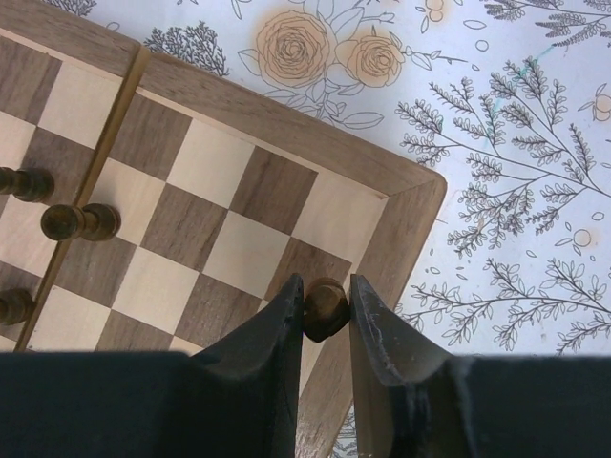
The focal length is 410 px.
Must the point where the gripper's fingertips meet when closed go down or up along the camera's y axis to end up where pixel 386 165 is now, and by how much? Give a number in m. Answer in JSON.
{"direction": "up", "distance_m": 0.048}

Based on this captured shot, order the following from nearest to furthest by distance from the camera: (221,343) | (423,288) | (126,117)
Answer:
(221,343) < (126,117) < (423,288)

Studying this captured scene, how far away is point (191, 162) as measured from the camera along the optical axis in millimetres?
185

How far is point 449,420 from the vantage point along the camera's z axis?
0.031 m

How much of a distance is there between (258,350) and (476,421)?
5.6 centimetres

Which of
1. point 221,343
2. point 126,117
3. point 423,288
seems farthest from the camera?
point 423,288

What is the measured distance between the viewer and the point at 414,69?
8.09 inches

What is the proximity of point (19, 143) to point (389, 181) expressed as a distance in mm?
164

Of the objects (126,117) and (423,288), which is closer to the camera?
(126,117)

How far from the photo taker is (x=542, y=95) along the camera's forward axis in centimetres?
20.2

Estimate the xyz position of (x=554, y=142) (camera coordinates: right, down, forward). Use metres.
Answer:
(0.127, -0.044, 0.202)

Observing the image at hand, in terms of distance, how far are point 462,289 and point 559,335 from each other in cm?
5.6

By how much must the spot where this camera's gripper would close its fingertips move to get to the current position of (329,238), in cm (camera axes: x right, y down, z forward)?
(0.3, -1.6, 3.4)

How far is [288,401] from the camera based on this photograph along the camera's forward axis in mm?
73

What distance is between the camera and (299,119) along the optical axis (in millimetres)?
183

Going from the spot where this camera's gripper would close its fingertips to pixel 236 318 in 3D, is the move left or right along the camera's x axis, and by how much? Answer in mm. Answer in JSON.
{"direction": "left", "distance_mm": 39}

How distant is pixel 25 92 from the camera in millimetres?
188

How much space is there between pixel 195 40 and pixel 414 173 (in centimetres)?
12.9

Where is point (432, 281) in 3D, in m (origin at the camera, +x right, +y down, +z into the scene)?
(0.065, 0.027, 0.206)

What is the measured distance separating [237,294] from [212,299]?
0.037 ft

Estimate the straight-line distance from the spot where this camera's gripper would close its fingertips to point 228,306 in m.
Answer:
0.057

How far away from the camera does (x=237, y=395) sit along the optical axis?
0.149ft

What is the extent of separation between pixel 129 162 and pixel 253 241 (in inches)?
2.54

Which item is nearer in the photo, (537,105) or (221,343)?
(221,343)

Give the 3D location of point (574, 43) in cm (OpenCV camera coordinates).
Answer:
(13.7, -9.5, 20.1)

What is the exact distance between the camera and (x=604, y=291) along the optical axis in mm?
201

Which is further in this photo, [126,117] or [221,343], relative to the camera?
[126,117]
